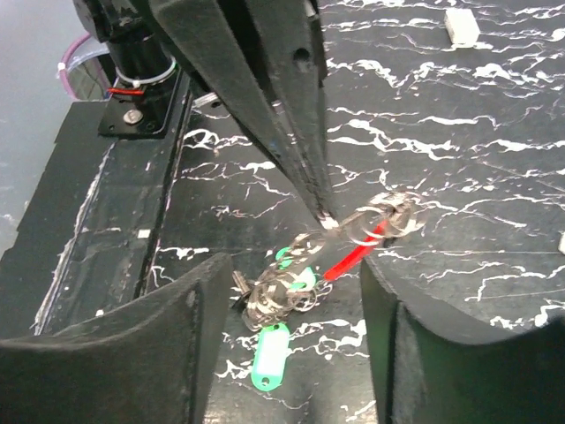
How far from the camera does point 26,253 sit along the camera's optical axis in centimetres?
34.0

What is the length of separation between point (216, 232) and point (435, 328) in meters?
0.286

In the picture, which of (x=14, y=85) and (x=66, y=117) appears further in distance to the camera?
(x=14, y=85)

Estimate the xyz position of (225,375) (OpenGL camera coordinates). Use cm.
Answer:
(-4.0, -11.7, -27.5)

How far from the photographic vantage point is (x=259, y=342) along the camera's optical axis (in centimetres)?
28.3

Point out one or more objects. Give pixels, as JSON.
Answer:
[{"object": "keyring", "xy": [350, 259]}]

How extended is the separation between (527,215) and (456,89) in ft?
0.584

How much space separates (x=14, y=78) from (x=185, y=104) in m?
0.219

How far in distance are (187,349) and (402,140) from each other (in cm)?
34.8

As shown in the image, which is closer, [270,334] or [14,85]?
[270,334]

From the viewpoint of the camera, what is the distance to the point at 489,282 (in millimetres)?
300

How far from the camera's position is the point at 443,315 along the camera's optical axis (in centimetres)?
8.0

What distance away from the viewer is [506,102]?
417 millimetres

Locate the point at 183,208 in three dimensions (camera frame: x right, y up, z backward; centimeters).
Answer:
(-9.0, 0.3, -35.9)

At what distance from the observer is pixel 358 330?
286mm

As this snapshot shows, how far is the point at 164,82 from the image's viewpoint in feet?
1.457

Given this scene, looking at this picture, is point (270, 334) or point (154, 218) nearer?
point (270, 334)

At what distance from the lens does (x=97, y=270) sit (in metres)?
0.331
